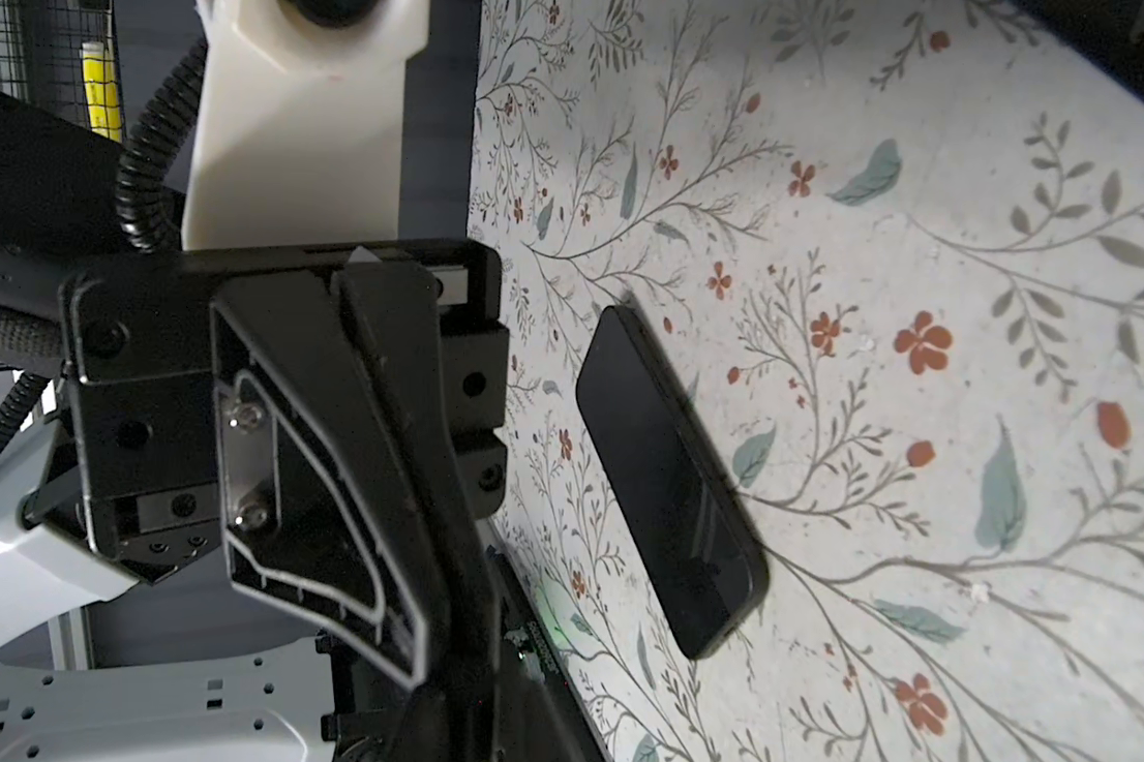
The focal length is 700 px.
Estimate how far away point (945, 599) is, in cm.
18.8
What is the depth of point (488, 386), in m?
0.18
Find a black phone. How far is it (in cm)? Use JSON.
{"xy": [697, 541], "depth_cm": 28.6}
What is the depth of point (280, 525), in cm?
13.5
